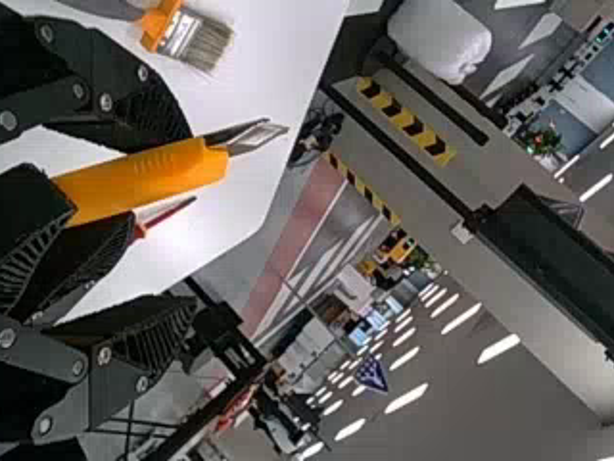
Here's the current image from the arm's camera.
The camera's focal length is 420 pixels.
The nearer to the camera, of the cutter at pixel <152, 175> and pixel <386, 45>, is the cutter at pixel <152, 175>.
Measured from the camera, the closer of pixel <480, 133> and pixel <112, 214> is pixel <112, 214>.
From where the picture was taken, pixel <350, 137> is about 2.88 m away.
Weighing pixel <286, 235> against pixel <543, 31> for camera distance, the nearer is pixel <286, 235>.
